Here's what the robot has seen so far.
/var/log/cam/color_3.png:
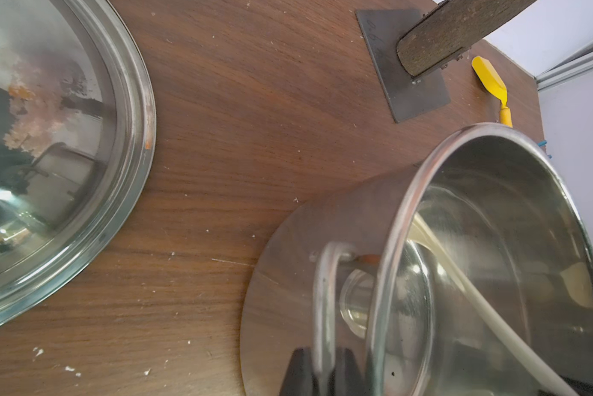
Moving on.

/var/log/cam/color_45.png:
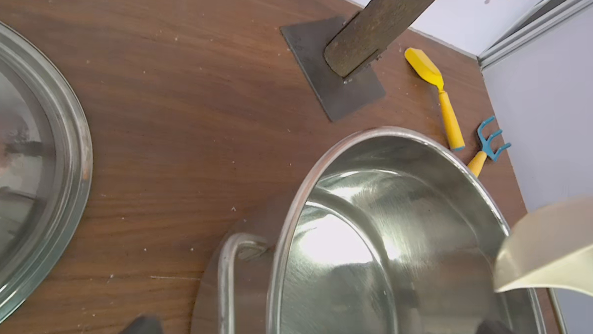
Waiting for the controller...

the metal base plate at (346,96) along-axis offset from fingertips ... 16.0 in
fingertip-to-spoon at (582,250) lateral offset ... right by 6.0 in
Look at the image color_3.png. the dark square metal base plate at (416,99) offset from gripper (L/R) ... right by 5.6 in
